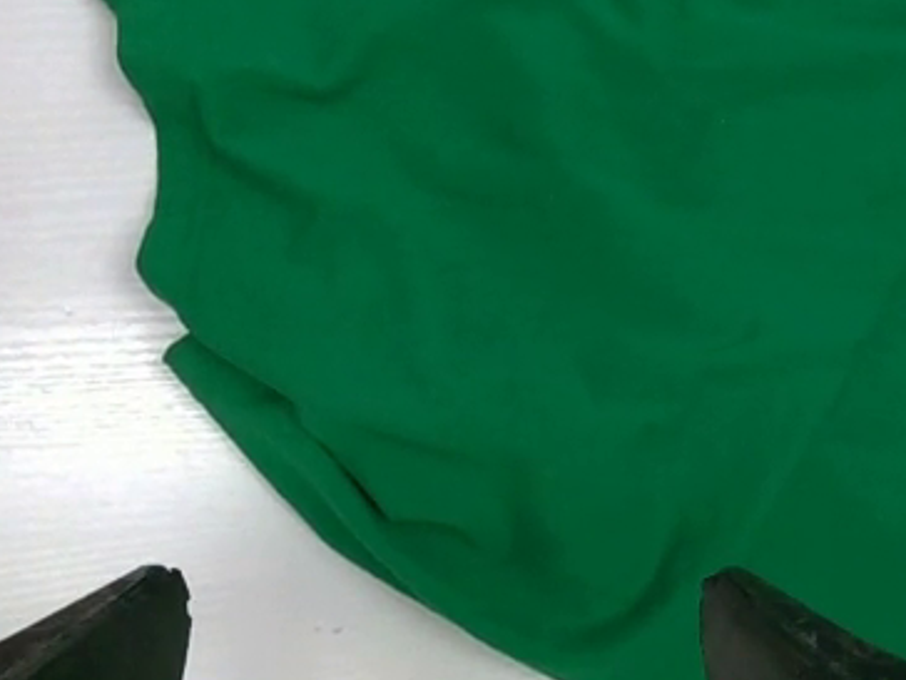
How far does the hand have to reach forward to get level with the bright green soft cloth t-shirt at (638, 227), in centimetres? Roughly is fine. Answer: 21 cm
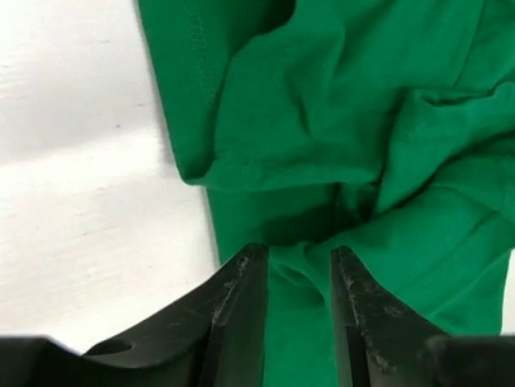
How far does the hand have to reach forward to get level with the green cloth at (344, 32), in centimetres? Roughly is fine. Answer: 8 cm
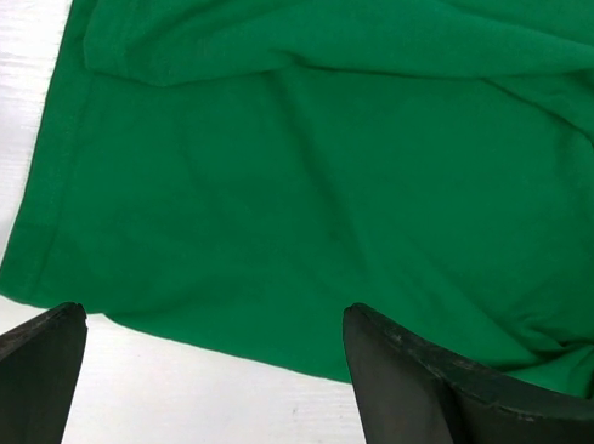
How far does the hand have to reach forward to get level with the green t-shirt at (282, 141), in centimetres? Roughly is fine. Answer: 12 cm
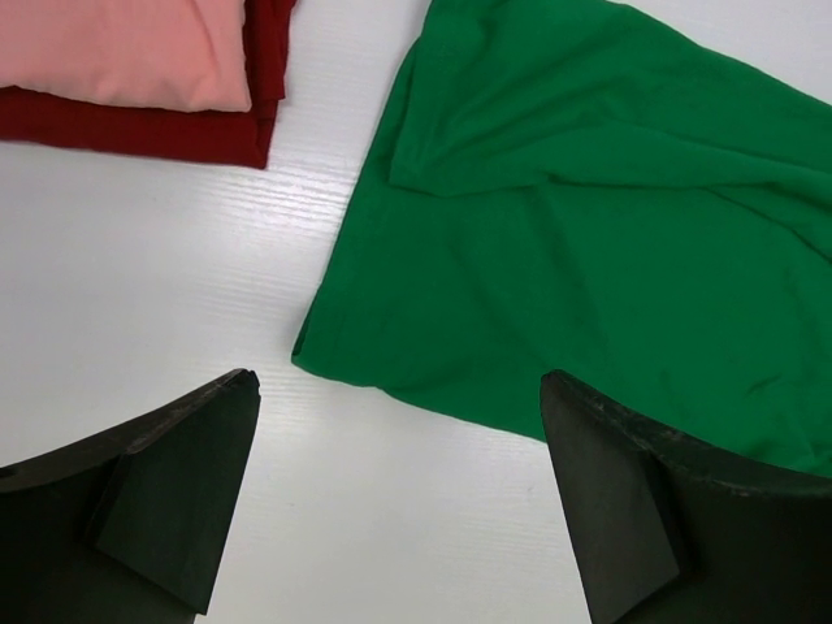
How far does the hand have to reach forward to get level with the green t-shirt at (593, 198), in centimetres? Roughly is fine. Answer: 19 cm
